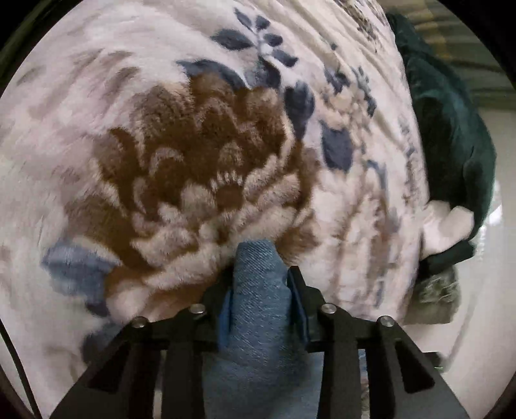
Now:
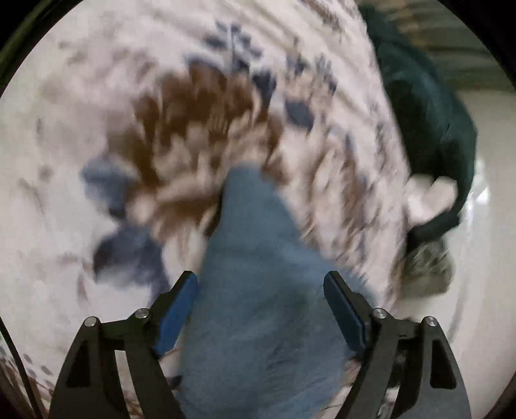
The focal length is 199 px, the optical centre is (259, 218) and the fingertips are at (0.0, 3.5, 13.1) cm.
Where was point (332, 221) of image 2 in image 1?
[356, 277]
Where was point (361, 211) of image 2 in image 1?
[386, 256]
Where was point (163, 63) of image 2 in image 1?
[148, 72]
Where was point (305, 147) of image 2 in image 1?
[341, 193]
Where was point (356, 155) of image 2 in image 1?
[388, 191]
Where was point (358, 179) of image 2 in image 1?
[387, 220]
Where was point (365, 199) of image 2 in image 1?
[391, 241]
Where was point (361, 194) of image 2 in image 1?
[388, 236]
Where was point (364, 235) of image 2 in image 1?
[384, 279]
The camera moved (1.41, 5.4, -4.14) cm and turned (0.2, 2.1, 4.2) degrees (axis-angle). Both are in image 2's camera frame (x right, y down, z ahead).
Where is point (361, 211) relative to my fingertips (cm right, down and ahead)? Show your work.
In image 1: (386, 256)
Lens distortion: too large to triangulate
Depth by eye ~ 29.5 cm
Right of the camera ~ 16.7 cm
Down from the camera ~ -1.1 cm
From the fingertips = (right, down, depth) - fingertips = (16.7, -1.1, 29.5) - (0.0, 3.5, 13.1) = (16.7, -4.6, 16.4) cm
If I closed now, would that point be between the fingertips? no
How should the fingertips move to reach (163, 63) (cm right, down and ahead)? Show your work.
In image 1: (148, 72)
Lens distortion: too large to triangulate
Depth by eye ~ 11.6 cm
Right of the camera ~ -8.4 cm
Down from the camera ~ -13.5 cm
From the fingertips = (right, down, depth) - fingertips = (-8.4, -13.5, 11.6) - (0.0, 3.5, 13.1) = (-8.4, -17.0, -1.5) cm
If I closed now, would that point be between the fingertips? no
